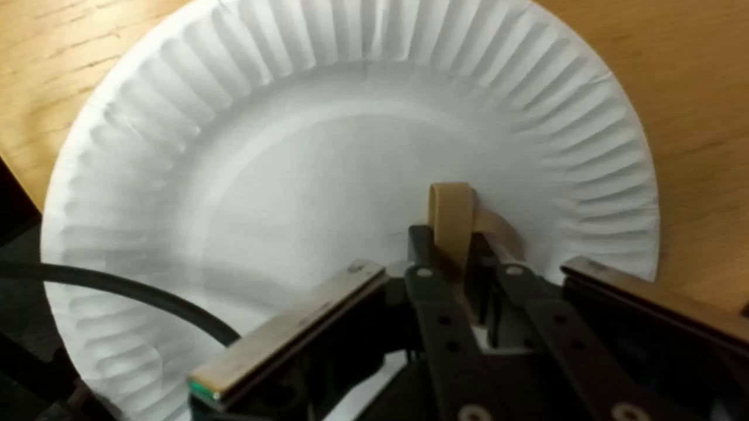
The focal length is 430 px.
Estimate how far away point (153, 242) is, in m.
0.154
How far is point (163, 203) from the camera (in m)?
0.150
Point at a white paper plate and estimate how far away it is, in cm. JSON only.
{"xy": [271, 129], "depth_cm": 14.7}
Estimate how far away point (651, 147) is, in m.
0.166
